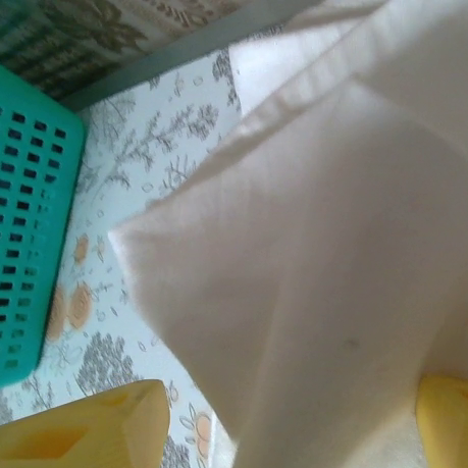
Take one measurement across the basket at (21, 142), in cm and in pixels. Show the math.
Physical size ≈ 19.8 cm
Opposite edges: (21, 81), (21, 377)
Apparent size = 377 - 81 = 296 px
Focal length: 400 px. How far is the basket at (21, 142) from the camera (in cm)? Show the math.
Depth = focal length × physical size / apparent size = 400 × 19.8 / 296 = 26.8 cm
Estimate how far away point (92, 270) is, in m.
0.25
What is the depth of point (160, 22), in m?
0.25
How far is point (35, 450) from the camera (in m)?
0.07
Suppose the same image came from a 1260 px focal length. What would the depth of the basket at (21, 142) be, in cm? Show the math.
Depth = focal length × physical size / apparent size = 1260 × 19.8 / 296 = 84.3 cm
